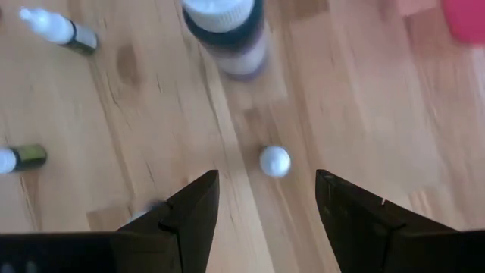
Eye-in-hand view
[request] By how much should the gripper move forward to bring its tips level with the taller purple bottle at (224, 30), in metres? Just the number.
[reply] 0.008
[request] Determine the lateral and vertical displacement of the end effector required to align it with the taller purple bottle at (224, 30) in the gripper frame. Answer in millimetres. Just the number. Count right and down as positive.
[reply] -19, -61
